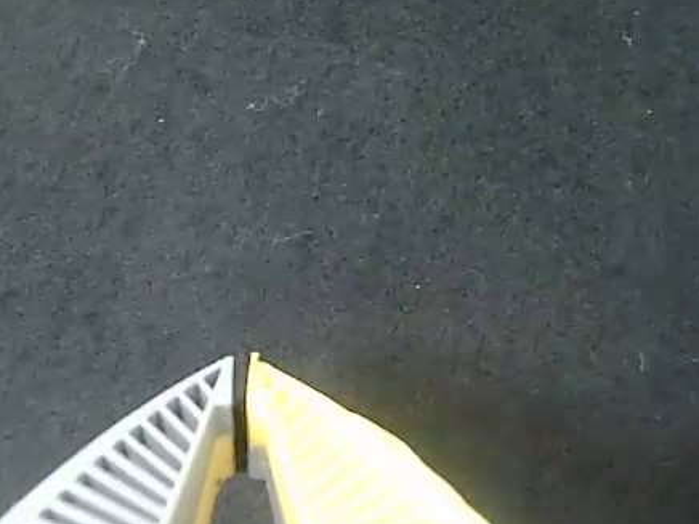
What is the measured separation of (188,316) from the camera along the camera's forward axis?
162mm

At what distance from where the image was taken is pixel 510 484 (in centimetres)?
14.7

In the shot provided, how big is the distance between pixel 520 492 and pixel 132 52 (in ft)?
0.453

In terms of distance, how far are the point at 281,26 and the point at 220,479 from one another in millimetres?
116

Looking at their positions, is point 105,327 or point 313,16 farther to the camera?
point 313,16

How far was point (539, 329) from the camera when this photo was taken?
0.512ft

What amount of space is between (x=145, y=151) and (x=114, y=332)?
0.045 metres

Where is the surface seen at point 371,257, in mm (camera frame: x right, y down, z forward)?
(5, -1, 163)

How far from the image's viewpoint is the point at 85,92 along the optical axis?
0.595 ft

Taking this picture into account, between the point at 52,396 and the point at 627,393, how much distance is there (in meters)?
0.122

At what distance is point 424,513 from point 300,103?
111mm

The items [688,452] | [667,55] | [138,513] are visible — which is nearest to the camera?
[138,513]

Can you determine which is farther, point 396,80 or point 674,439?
point 396,80

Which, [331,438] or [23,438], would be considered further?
[23,438]

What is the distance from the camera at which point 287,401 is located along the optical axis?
4.57 inches

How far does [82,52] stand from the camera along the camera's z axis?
0.607 ft

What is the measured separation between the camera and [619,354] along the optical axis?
0.153 metres

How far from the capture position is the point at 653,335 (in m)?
0.154

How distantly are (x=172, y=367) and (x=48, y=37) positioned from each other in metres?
0.096

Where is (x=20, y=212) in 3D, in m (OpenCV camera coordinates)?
(-0.081, -0.012, 0.173)

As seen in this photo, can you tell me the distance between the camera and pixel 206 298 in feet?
0.534

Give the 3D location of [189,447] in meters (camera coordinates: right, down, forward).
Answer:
(-0.023, 0.027, 0.103)

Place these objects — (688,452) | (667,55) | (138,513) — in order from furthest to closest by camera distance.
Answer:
1. (667,55)
2. (688,452)
3. (138,513)
